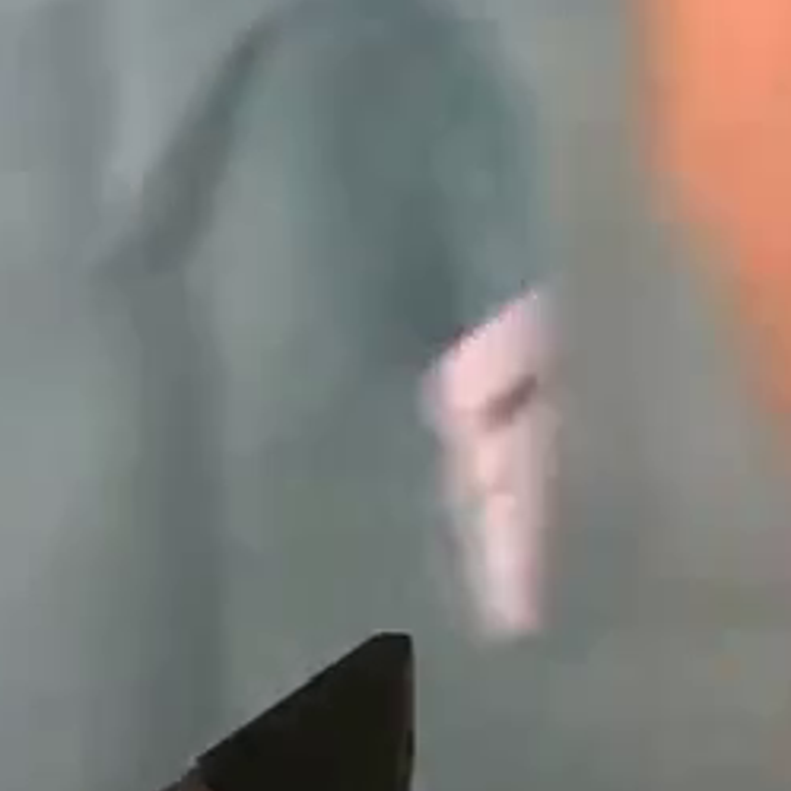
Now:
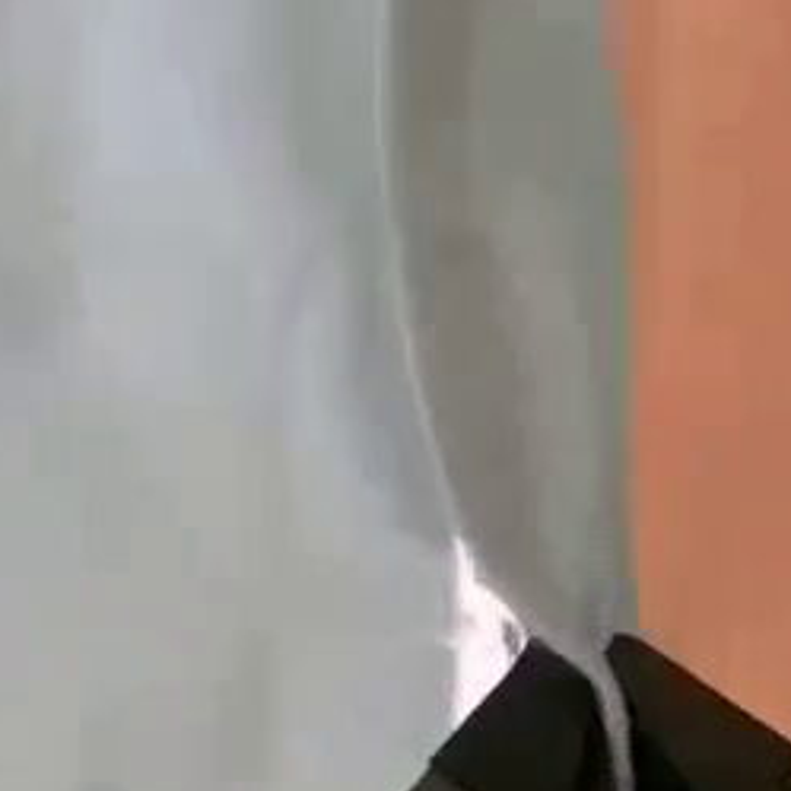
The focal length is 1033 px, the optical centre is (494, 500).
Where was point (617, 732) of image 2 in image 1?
on the gripper
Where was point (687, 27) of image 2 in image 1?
[723, 12]
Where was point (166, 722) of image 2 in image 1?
out of view
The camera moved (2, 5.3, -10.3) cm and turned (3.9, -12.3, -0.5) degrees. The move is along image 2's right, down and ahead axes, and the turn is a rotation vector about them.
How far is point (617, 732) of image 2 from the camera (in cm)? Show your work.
In image 1: it moves with the camera, so can't triangulate
Depth by eye ≈ 8.7 cm
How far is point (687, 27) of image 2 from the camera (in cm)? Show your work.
In image 1: (723, 12)
Lens distortion: small
With the camera's turn undone = (723, 12) rotated by (-3.9, 12.3, 0.5) degrees = (964, 66)
Disparity in x = 964 - 687 = 277 px
Pixels from centre = 964 - 494 = 470 px
Depth = (focal length · move right - pixels from centre · move ahead) / disparity = (1033 · 2 - 470 · (-10.3)) / 277 = (2066 - (-4841)) / 277 = 6907 / 277 = 24.9 cm
